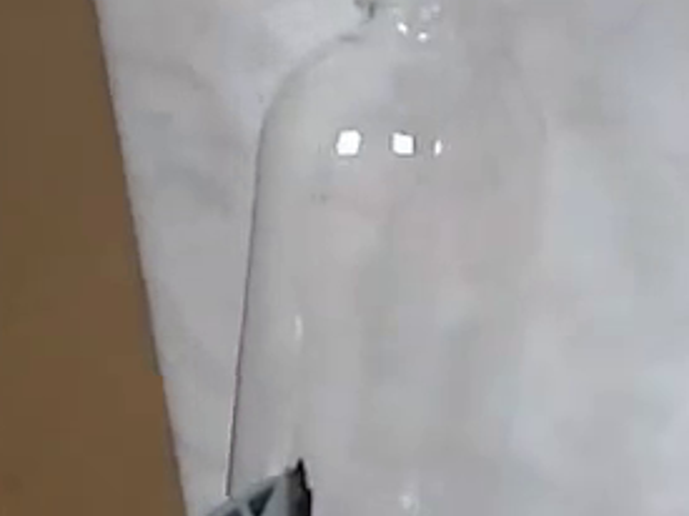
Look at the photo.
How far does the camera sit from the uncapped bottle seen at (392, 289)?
7.2 in.
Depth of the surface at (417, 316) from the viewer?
7.2 in.
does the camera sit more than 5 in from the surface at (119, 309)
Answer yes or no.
yes
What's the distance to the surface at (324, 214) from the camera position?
About 7.3 in from the camera.
